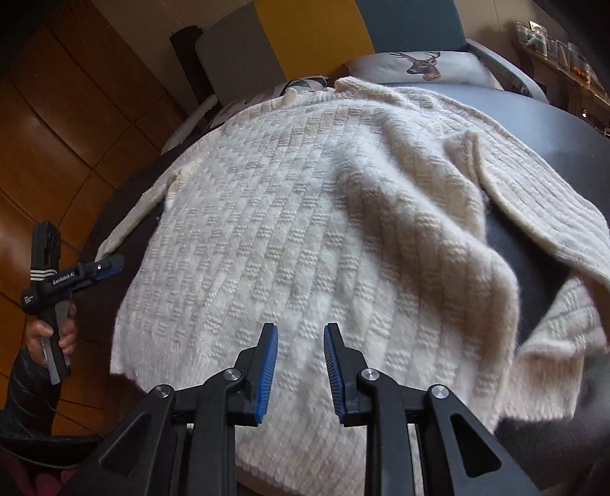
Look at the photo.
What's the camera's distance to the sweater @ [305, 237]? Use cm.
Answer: Roughly 20.2cm.
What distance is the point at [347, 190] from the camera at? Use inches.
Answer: Roughly 8.0in.
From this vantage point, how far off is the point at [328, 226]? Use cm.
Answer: Roughly 19.9cm.
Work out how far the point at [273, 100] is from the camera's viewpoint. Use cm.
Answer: Roughly 37.2cm.
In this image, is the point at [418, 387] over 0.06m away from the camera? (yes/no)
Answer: Yes.
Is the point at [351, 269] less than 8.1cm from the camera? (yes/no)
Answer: No.
